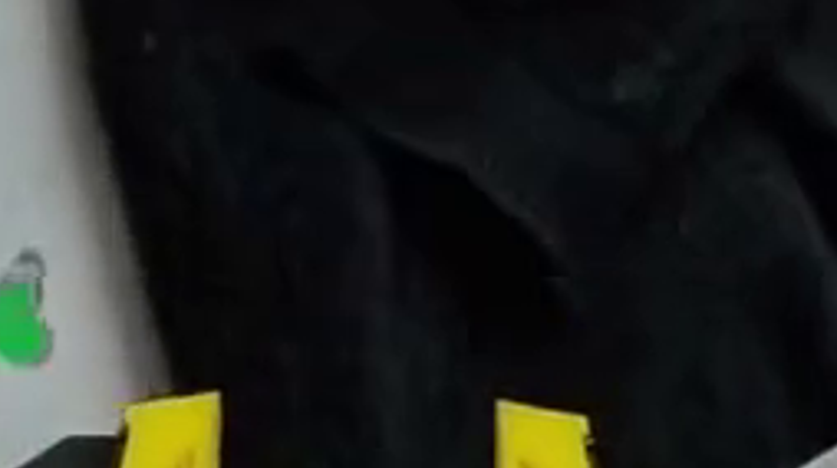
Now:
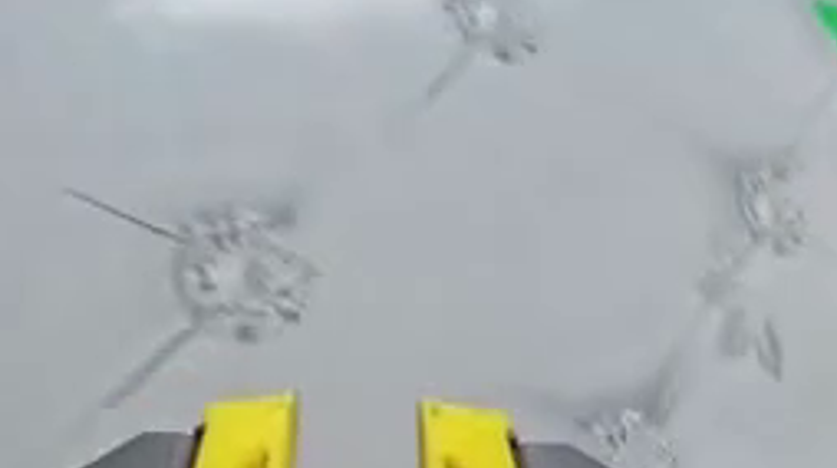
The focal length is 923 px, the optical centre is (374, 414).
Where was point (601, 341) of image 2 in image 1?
out of view
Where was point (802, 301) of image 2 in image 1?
out of view
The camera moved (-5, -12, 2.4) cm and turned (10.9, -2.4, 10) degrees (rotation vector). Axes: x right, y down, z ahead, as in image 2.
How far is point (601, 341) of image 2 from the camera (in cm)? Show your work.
Match in image 1: out of view, so can't triangulate
Depth ≈ 24.0 cm
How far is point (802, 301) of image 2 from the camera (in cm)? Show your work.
Match in image 1: out of view, so can't triangulate
Depth ≈ 28.0 cm
